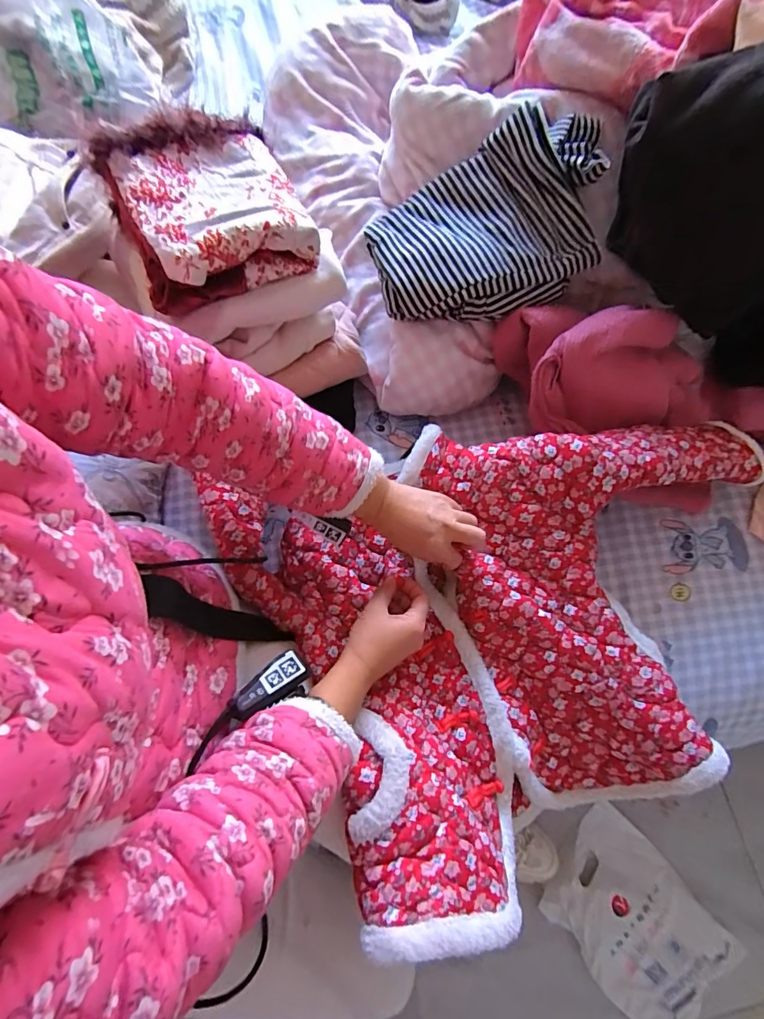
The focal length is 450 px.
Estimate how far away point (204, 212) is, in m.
0.463
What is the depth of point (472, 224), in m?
0.526
